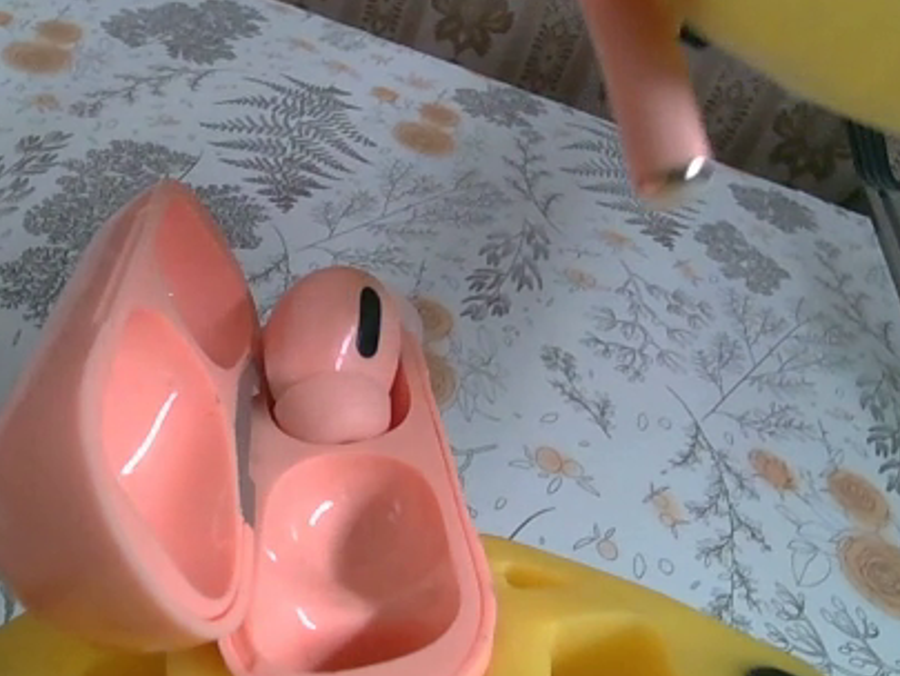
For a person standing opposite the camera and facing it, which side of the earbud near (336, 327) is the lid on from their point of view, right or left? right
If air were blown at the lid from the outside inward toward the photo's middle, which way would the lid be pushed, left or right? right
